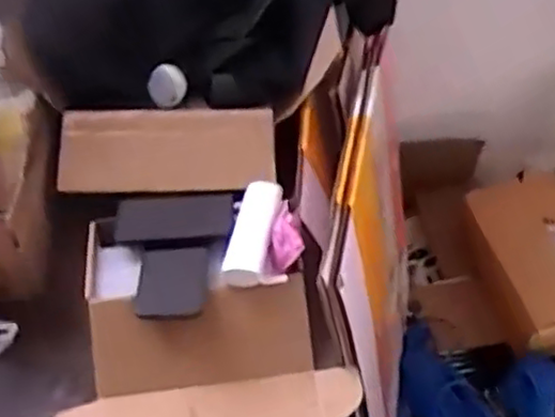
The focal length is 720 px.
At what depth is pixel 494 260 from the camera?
156.1cm

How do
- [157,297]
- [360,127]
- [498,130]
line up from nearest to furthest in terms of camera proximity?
[157,297]
[360,127]
[498,130]

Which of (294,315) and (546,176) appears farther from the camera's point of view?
(546,176)

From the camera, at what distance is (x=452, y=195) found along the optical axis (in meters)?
1.82

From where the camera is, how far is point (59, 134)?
1.00m

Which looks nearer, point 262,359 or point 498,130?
point 262,359

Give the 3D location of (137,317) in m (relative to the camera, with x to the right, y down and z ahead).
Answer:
(-0.164, 0.127, 0.853)

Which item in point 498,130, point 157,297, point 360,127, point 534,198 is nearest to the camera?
point 157,297

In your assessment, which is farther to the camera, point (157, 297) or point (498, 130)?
point (498, 130)

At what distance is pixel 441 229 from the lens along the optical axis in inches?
68.35

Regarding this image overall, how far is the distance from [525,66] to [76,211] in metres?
1.33

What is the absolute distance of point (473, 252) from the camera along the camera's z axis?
1.64 m

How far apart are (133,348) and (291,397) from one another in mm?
196

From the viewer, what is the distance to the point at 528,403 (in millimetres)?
1426

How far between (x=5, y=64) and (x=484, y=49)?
4.235 feet

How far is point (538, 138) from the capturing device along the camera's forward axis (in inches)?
75.58

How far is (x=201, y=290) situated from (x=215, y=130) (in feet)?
0.81

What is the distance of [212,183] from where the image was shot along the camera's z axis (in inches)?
38.84

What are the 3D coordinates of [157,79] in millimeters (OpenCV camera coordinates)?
(-168, -182, 1015)

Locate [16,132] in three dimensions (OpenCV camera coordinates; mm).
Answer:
(-332, -98, 924)

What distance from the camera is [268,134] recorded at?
0.99 meters

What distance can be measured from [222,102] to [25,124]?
28.2 cm

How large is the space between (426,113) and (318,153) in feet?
3.32
